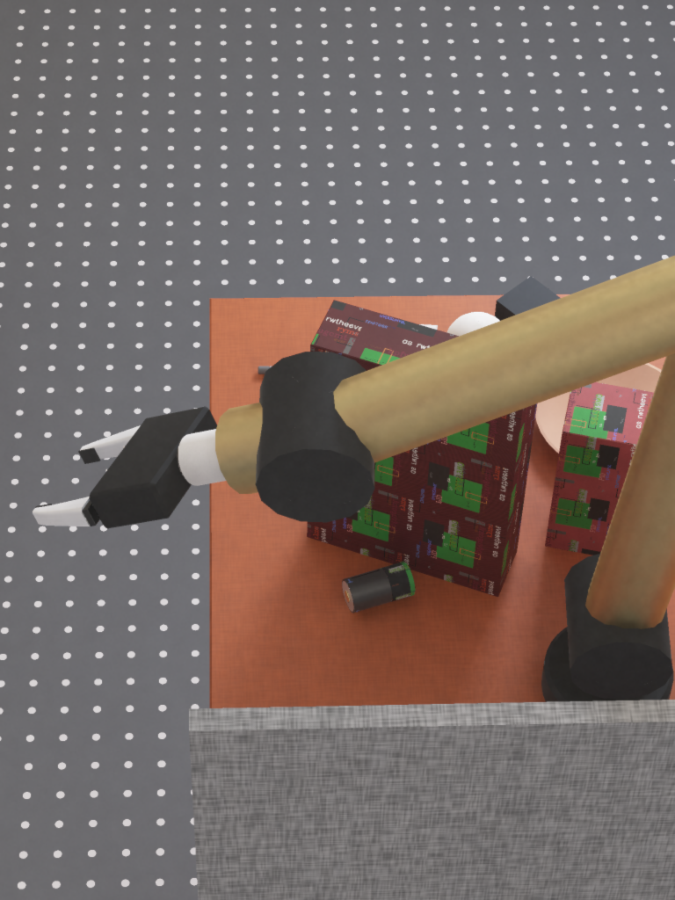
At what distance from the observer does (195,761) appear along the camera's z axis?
176.1 cm

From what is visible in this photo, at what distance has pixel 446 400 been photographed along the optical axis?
1.669 m

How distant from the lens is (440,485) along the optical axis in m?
2.035

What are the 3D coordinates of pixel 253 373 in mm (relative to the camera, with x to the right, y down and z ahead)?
(-85, -78, 2300)

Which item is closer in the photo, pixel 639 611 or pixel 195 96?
pixel 639 611

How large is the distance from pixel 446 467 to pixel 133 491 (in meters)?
0.371

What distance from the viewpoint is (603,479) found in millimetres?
2073

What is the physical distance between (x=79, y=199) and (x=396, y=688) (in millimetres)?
1796

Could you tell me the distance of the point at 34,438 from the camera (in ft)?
11.021

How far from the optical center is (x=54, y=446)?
3.351 meters

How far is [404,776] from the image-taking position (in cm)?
179.0

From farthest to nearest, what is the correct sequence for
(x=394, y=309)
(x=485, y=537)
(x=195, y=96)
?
1. (x=195, y=96)
2. (x=394, y=309)
3. (x=485, y=537)

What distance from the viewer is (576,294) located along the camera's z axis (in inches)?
65.52

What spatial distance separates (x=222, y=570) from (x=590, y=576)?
0.367m

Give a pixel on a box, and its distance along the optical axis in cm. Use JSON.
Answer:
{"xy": [593, 463], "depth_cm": 205.9}

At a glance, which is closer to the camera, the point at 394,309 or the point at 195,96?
the point at 394,309

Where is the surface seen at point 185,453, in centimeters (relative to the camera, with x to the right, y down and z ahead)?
(-11.8, 0.3, 176.1)

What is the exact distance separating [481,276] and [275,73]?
579 millimetres
